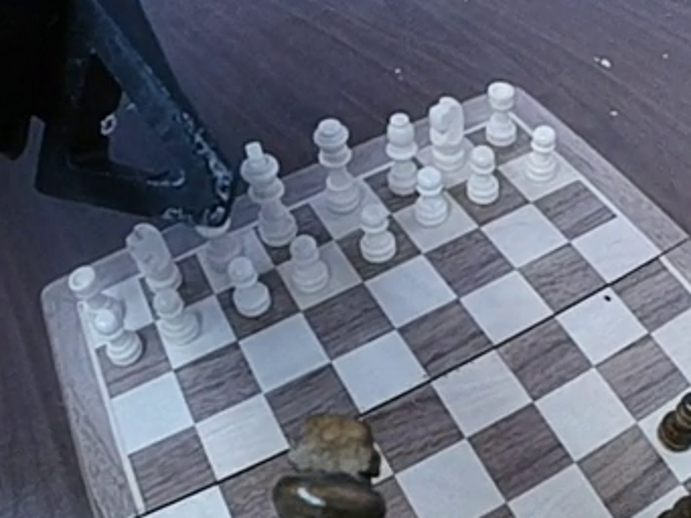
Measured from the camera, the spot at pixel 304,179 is 35.5 cm away.
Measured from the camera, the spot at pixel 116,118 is 19.3 cm away.
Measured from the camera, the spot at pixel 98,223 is 39.0 cm away.
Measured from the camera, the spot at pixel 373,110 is 42.4 cm away.
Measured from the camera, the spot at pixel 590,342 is 27.0 cm away.
